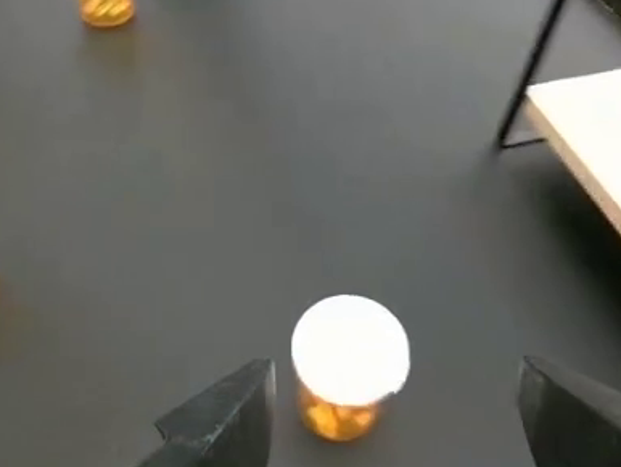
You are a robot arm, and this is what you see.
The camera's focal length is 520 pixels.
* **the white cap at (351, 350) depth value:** 0.205 meters
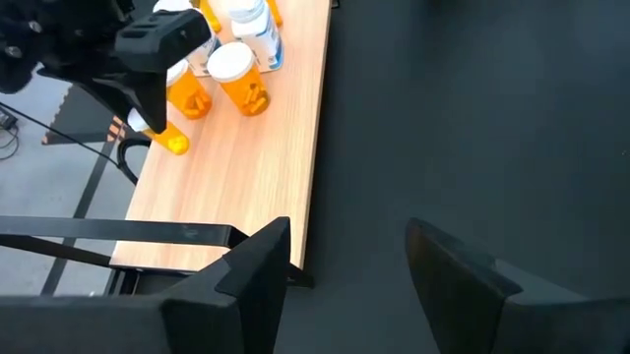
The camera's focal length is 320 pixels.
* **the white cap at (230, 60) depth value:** 0.303 meters
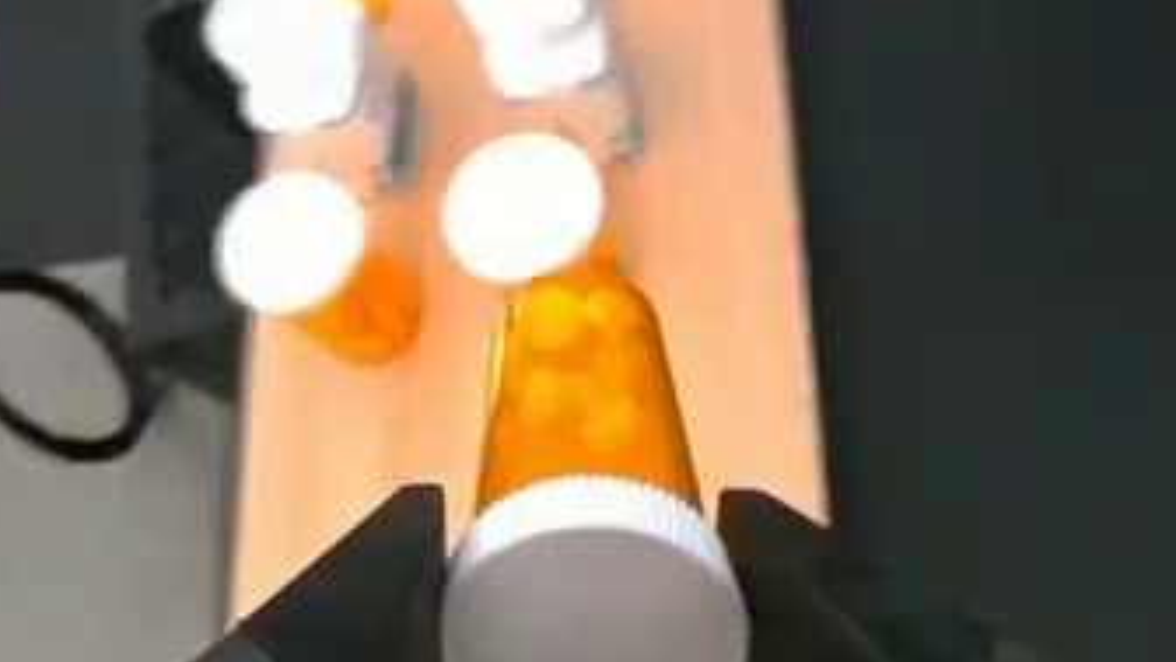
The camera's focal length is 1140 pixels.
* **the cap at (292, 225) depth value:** 0.343 meters
